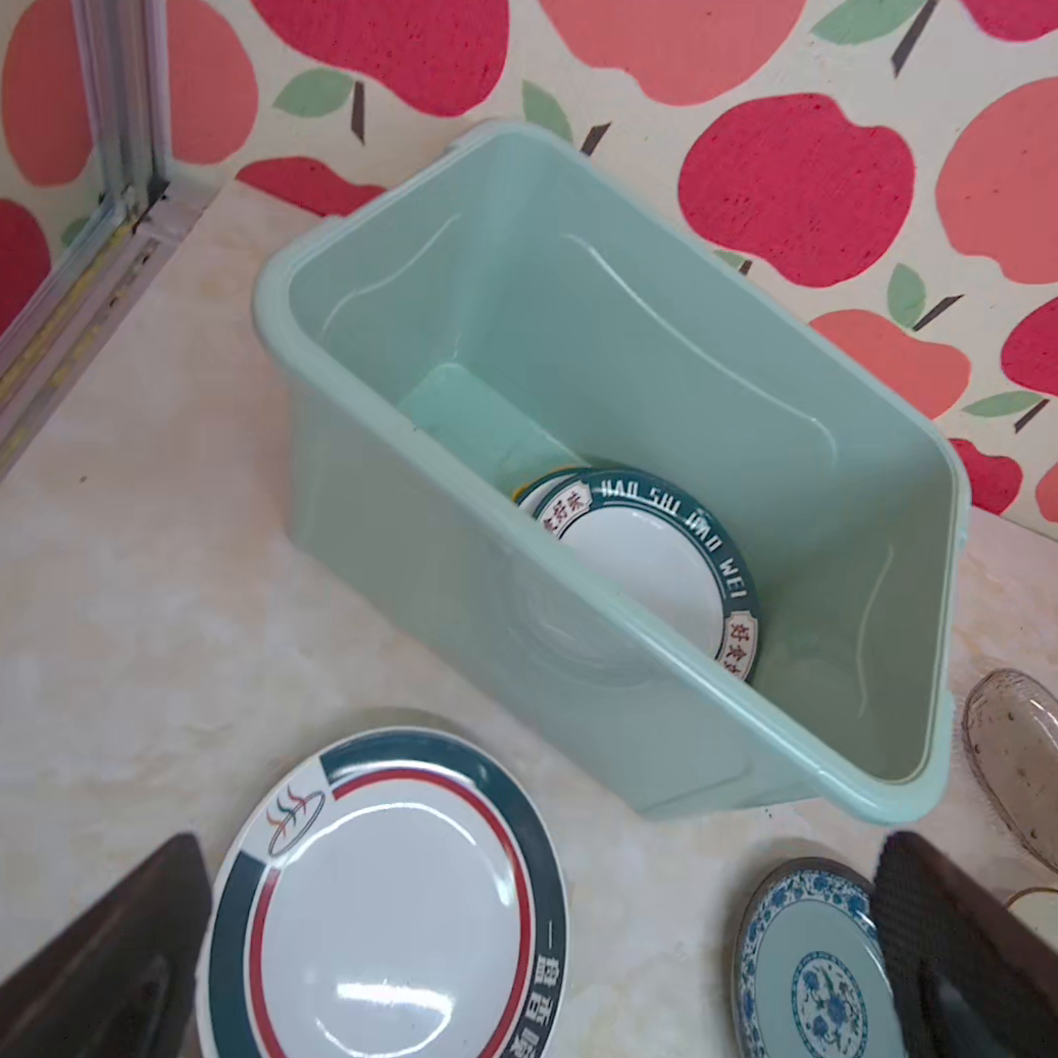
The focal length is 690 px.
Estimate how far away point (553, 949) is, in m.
0.364
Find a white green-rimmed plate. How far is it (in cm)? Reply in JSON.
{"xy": [386, 938], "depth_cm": 35.0}
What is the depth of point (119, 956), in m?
0.075
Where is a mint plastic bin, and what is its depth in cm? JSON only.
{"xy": [501, 330], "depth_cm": 52.9}
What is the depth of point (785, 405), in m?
0.458
